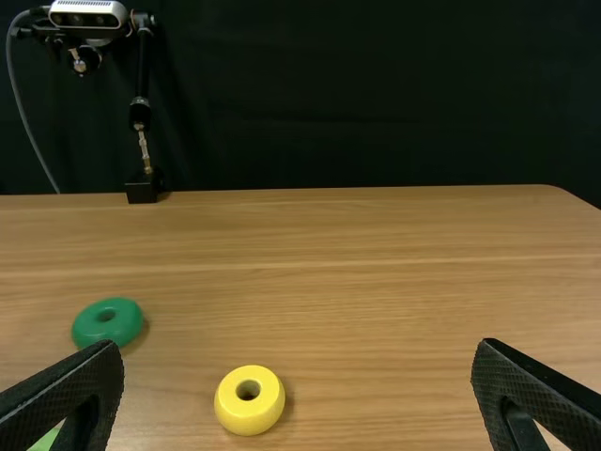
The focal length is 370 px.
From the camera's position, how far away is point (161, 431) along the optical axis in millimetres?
249

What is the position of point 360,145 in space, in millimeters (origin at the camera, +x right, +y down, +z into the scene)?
(128, -160, 712)

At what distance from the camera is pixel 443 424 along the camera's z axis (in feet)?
0.825

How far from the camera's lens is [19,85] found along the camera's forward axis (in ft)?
2.096

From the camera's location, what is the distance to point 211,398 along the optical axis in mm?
271

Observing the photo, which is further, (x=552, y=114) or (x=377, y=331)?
(x=552, y=114)

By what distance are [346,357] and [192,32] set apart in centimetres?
60.0

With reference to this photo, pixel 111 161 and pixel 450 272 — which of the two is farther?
pixel 111 161

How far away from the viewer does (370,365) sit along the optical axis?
0.975 ft

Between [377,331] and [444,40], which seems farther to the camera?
[444,40]

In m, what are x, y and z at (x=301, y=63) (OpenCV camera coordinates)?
(0.013, -0.293, 0.650)

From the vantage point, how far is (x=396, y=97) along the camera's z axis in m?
0.671

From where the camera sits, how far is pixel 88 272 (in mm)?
419

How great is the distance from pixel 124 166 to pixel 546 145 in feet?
2.697

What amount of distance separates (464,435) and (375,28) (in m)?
0.614

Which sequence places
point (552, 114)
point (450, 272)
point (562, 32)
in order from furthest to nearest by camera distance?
1. point (552, 114)
2. point (562, 32)
3. point (450, 272)

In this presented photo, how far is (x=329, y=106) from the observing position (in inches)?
26.82

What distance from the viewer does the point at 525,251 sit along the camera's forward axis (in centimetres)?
44.7

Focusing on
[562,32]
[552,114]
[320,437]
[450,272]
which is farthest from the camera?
[552,114]

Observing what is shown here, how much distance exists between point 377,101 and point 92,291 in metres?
0.558

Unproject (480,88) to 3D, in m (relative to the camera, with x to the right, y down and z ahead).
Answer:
(0.340, -0.254, 0.661)

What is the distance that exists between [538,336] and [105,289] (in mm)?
428

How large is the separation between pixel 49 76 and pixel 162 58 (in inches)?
7.78
